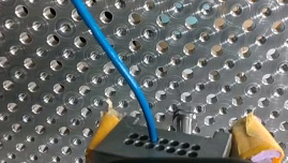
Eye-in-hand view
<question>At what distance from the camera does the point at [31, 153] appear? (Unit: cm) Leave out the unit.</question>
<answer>29.7</answer>
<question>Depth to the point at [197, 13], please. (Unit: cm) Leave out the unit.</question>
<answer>22.1</answer>
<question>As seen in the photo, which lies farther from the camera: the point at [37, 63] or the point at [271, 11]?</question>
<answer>point at [37, 63]</answer>
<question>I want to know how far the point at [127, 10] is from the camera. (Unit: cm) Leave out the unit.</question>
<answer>22.7</answer>
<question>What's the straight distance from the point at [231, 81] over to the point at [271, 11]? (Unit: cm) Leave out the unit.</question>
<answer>5.8</answer>
